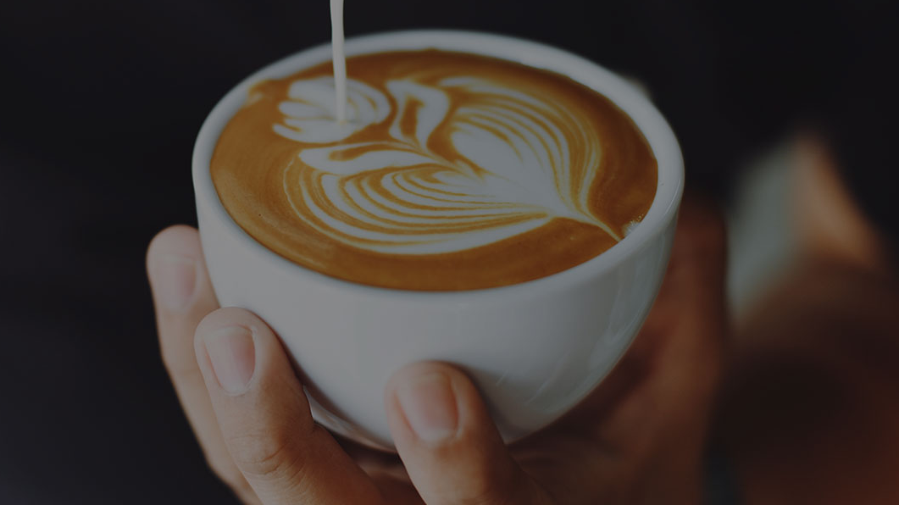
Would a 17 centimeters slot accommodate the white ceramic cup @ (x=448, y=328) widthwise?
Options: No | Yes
Yes

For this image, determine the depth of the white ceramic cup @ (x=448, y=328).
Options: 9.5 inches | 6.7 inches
9.5 inches

